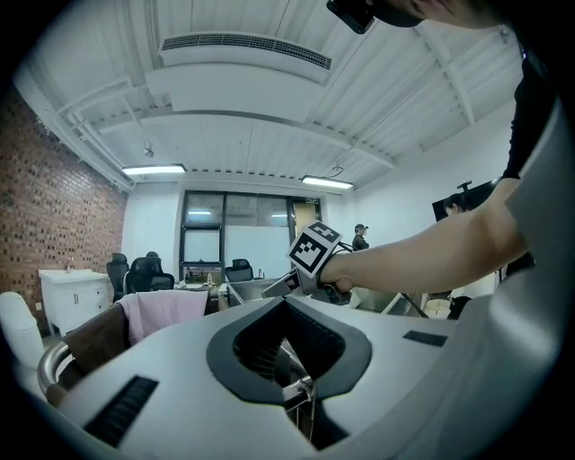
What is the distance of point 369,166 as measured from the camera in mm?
2647

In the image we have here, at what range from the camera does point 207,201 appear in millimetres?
2808

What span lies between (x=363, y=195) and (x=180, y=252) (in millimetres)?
4547

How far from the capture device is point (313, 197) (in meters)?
3.78

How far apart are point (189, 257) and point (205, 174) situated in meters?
1.78

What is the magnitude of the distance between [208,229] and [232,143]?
1.82 metres

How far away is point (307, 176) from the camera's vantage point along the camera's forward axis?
8.173ft

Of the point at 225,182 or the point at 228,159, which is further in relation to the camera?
the point at 225,182

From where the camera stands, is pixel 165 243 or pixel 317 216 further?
pixel 317 216

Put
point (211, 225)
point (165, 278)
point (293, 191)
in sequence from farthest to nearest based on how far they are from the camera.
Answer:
point (293, 191)
point (211, 225)
point (165, 278)

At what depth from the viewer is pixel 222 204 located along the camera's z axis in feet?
9.58

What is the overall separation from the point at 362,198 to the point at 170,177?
456.4 cm

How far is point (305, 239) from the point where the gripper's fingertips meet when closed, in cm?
12.0

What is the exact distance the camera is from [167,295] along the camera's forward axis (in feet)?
1.07

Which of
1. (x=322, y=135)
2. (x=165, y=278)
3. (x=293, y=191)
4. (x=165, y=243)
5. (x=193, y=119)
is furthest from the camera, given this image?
(x=293, y=191)

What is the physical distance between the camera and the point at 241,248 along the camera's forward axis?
2896 mm

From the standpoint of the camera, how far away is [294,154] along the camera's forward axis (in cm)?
233.4

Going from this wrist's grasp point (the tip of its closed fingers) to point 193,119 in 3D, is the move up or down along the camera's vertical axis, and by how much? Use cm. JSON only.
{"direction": "up", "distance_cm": 135.7}

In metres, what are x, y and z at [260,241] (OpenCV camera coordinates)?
(-0.631, 0.259, 3.077)

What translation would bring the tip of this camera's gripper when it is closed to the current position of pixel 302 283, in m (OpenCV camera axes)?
(0.017, 0.038, 0.111)

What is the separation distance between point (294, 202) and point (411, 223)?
2.75 meters

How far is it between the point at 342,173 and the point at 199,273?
12.931 ft

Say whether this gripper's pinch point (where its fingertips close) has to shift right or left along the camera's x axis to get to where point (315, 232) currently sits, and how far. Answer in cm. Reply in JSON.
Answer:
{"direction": "right", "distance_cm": 3.9}

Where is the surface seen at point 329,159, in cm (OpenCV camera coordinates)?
(85.0, -143.9, 251.2)

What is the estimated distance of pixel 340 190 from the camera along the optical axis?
12.154 feet

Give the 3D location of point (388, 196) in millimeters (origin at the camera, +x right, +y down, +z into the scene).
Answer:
(2277, -763, 2598)

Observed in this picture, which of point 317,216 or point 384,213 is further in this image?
point 317,216
